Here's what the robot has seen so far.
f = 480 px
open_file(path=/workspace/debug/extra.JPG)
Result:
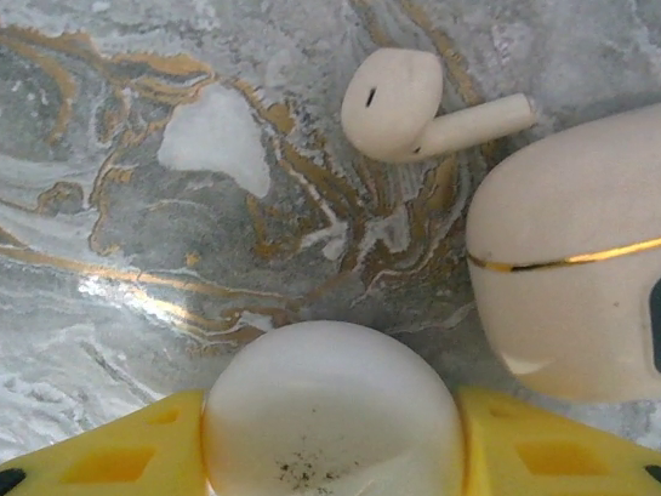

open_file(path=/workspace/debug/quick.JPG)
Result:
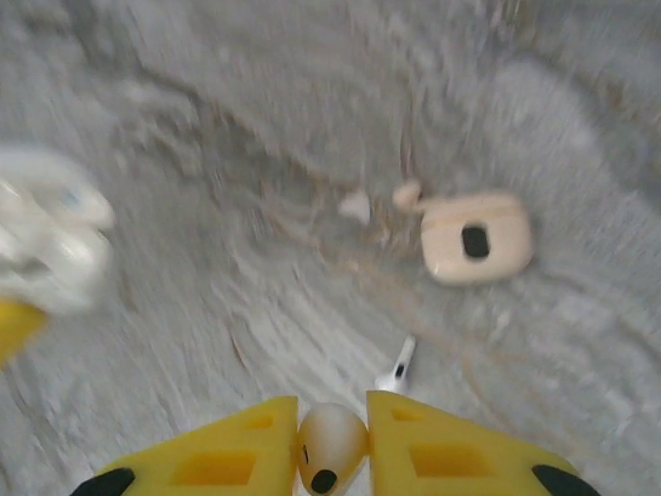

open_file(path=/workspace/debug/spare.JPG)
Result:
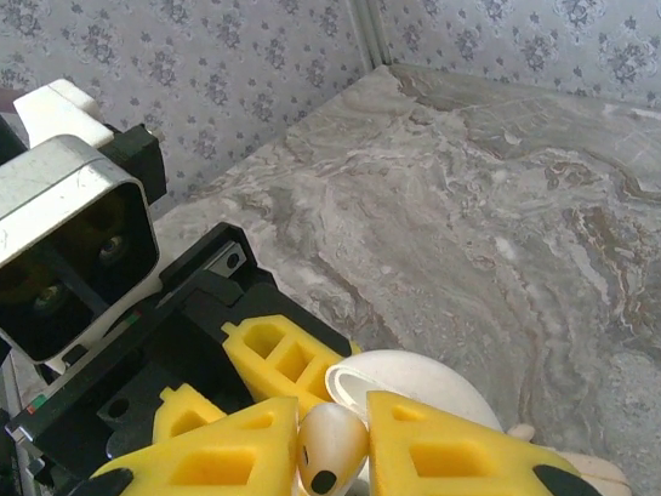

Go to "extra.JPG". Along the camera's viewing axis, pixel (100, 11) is 8.0 cm out.
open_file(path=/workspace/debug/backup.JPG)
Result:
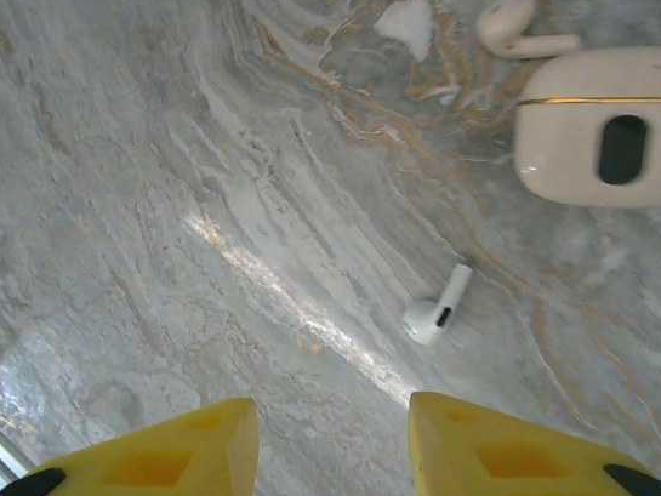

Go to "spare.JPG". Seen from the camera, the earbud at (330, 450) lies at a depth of 8.6 cm.
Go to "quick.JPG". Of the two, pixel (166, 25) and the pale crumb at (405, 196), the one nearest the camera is the pale crumb at (405, 196).
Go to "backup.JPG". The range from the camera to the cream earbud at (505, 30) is 14.2 cm.
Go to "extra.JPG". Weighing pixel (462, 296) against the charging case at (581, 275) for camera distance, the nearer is the charging case at (581, 275).
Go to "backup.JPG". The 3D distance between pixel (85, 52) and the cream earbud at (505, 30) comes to 17.4 cm.
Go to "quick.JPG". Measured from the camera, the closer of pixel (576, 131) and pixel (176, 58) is pixel (576, 131).
